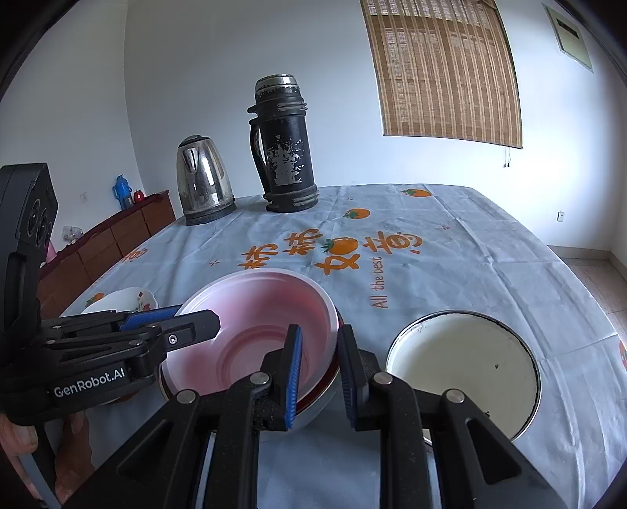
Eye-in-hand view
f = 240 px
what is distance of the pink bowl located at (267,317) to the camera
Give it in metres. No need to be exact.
about 0.18 m
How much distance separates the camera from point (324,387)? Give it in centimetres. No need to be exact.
about 11 cm
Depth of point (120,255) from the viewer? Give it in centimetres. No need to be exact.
about 161 cm
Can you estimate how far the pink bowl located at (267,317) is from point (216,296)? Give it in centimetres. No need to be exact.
about 4 cm
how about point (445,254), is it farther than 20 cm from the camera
yes
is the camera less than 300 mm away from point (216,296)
yes
